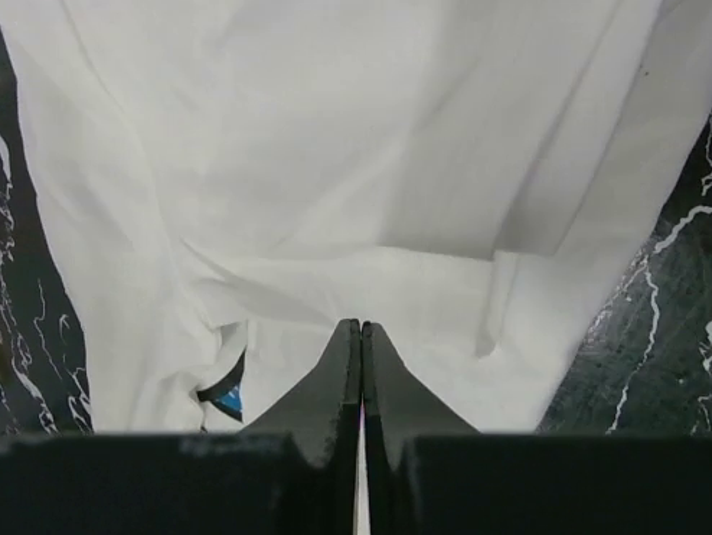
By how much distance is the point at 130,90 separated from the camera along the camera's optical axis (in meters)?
0.19

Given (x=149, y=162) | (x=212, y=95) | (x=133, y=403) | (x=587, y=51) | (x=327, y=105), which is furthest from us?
(x=133, y=403)

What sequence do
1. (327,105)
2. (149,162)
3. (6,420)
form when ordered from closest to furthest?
(327,105), (149,162), (6,420)

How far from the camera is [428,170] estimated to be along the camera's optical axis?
0.480ft

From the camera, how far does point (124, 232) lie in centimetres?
24.1

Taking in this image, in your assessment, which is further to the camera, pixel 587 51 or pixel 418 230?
pixel 418 230

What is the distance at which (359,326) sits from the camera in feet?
0.45

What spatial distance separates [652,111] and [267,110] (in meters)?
0.10

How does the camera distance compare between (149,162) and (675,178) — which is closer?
(675,178)

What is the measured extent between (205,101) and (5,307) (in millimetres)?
266

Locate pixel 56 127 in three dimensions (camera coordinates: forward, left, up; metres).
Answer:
(0.225, 0.119, 0.056)

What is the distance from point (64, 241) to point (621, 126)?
0.780 feet

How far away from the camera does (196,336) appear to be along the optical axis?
245 millimetres

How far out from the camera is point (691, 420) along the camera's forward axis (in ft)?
0.57

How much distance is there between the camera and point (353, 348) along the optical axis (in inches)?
4.65

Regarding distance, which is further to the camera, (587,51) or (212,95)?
(212,95)

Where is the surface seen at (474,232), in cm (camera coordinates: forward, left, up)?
(14.6, -3.1, 0.9)

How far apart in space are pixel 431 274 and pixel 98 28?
5.24 inches

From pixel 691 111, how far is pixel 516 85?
0.138 feet

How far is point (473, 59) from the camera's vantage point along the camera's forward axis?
12.8cm

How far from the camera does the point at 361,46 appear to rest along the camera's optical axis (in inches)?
5.77

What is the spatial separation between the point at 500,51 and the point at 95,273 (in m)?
0.21

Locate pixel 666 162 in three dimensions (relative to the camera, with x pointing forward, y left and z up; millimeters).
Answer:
(134, -76, 26)
